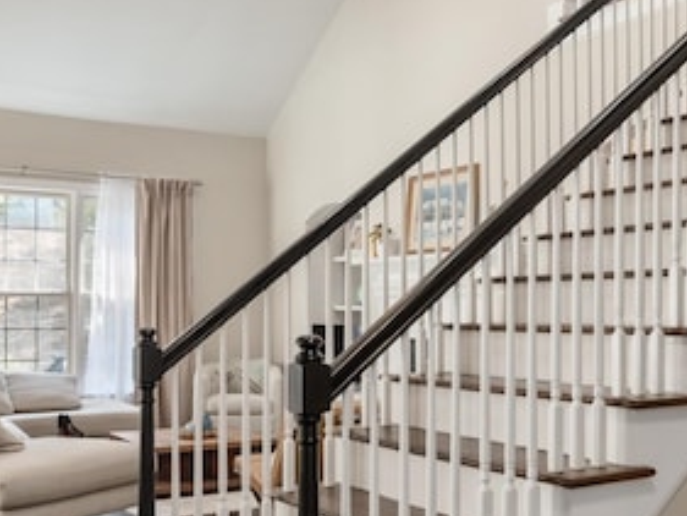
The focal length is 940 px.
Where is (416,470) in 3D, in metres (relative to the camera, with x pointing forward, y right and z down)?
(2.94, 0.23, 0.68)

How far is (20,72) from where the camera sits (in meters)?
7.78

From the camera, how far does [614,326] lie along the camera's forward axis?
2984 millimetres

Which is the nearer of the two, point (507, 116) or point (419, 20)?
point (507, 116)

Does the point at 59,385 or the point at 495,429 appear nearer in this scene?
the point at 495,429

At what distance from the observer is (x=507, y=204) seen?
8.05ft

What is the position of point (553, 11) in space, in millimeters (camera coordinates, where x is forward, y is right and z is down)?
(5648, 1245, -1444)

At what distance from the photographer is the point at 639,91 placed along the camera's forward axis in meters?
2.77

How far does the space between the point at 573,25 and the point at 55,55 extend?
5.15 meters

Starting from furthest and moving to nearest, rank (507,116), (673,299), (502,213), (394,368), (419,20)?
(419,20), (507,116), (394,368), (673,299), (502,213)

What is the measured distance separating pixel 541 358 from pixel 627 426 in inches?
25.8

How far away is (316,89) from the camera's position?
8.35 meters

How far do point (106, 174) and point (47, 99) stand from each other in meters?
0.77

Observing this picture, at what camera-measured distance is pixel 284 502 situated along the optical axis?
3.18m

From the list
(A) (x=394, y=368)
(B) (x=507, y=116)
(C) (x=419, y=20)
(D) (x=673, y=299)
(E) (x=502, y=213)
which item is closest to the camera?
(E) (x=502, y=213)

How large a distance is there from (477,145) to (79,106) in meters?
4.02

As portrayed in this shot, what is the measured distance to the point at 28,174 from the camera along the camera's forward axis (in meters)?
8.16

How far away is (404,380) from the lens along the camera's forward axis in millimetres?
2248

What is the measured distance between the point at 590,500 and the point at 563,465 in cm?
12

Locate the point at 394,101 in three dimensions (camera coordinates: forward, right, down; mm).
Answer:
(7315, 401, -1181)

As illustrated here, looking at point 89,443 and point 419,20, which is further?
point 419,20

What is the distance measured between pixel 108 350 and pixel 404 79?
3521 mm

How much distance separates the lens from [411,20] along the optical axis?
710cm
